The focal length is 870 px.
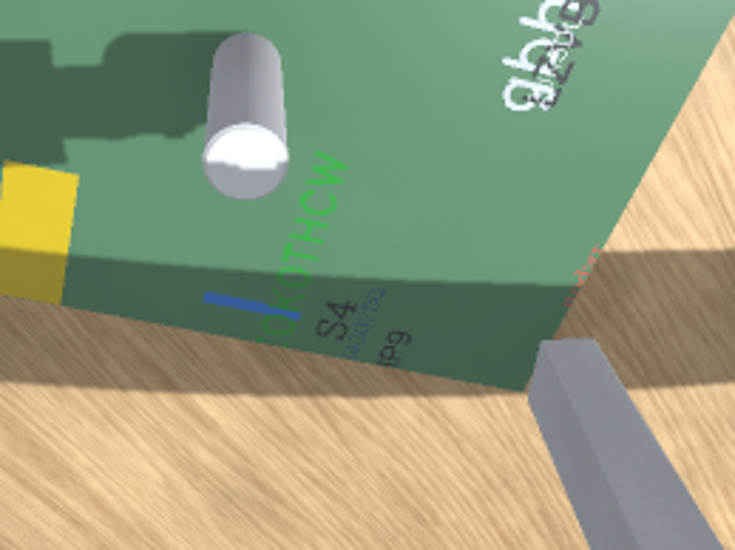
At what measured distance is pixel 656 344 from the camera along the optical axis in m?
0.34

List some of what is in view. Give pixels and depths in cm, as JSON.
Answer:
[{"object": "cylinder", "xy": [245, 120], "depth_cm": 18.2}]

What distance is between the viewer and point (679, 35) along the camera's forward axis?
24.4cm

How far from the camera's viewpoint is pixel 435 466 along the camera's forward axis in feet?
1.19

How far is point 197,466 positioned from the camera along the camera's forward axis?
13.70 inches
